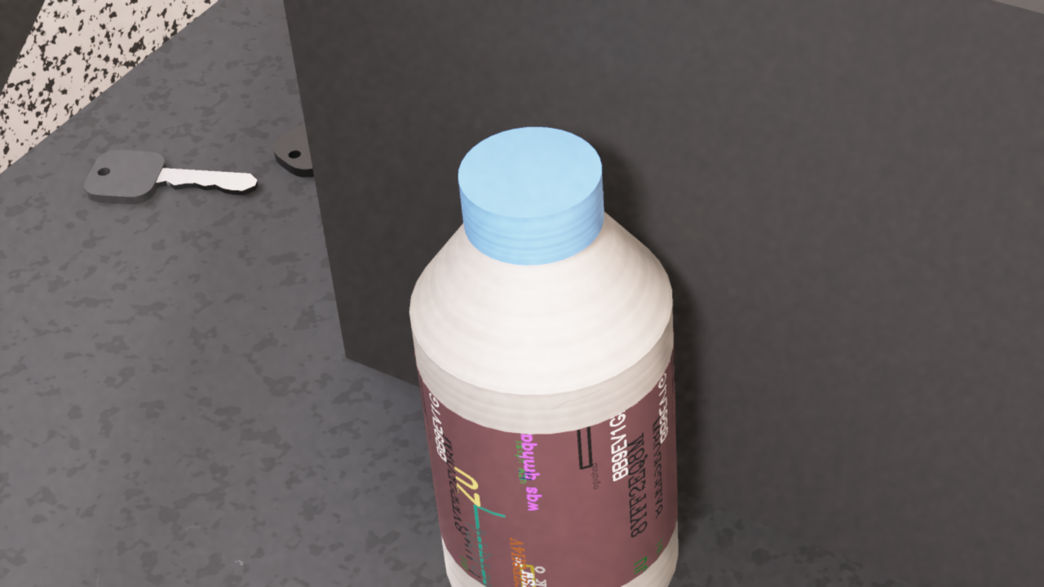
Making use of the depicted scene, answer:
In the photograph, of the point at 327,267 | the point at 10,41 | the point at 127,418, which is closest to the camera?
the point at 10,41

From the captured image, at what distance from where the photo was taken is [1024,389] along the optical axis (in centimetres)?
42.9

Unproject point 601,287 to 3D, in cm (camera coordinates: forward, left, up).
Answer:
(42.8, -1.7, 0.1)

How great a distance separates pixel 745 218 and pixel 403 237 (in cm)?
10.5

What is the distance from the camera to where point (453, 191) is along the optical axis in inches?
19.32

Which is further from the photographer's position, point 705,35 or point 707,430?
point 707,430

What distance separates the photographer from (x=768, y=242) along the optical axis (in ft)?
1.454

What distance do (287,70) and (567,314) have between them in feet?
0.866

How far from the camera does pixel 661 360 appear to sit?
1.451 feet

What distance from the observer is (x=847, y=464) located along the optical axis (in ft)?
1.557

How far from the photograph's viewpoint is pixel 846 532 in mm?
490

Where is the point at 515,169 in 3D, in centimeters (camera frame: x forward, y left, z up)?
(42.4, 0.1, 2.6)

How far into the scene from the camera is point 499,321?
1.398 ft

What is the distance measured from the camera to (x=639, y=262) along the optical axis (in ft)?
1.443

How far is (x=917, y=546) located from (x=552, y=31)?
15.1 cm

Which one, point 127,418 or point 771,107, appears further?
point 127,418

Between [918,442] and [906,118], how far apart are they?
0.292 feet
